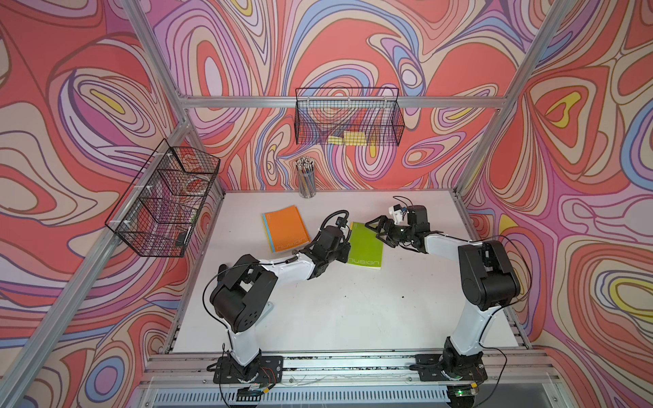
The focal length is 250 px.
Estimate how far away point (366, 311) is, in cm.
86.6
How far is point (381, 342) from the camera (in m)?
0.806
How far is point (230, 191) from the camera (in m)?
1.252
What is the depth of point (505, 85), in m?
0.882
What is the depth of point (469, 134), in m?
1.037
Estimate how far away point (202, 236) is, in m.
1.096
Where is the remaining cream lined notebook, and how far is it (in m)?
(285, 228), 1.055 m
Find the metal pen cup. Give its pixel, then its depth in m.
(306, 172), 1.089 m
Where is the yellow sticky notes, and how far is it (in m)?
(355, 139), 0.841 m
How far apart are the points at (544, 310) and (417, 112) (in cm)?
79.2
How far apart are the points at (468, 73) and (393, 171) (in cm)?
45.7
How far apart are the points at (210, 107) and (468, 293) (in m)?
1.025
